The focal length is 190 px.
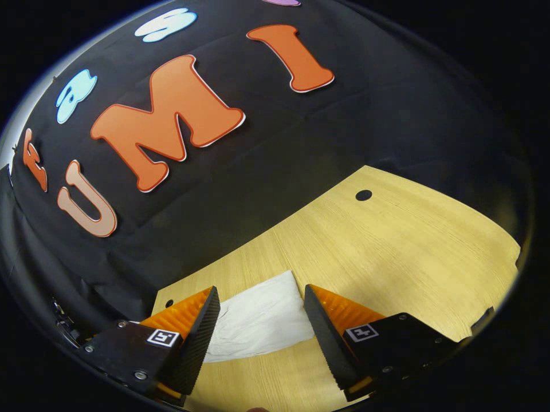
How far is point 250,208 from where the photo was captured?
0.555m

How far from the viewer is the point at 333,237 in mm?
449

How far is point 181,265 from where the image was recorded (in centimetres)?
60.6

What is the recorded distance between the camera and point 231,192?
50.6 cm

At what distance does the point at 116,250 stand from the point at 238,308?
1.852ft

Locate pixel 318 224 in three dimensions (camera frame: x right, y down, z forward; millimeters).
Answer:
(129, 59, 522)

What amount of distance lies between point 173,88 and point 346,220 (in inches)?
23.42

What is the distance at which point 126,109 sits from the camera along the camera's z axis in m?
0.288

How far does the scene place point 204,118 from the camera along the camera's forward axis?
37.4 centimetres

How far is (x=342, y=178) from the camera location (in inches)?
23.44

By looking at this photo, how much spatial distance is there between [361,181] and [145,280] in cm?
98.8

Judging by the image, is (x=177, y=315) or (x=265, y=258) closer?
(x=177, y=315)

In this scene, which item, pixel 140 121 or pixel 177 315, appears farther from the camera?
pixel 140 121

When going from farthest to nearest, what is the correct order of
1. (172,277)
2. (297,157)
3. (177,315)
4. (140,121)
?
1. (172,277)
2. (297,157)
3. (140,121)
4. (177,315)

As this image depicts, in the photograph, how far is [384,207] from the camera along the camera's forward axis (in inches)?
16.80

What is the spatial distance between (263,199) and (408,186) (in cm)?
44.3

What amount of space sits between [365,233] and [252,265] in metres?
0.336

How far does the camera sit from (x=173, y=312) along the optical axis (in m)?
0.087

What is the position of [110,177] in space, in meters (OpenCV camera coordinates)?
(-0.470, -0.100, 0.365)

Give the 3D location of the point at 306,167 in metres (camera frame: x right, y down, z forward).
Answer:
(0.095, -0.129, 0.533)

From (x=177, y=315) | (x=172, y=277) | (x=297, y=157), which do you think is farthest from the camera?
(x=172, y=277)

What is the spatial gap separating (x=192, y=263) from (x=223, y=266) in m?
0.137

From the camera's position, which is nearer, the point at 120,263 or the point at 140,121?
the point at 140,121
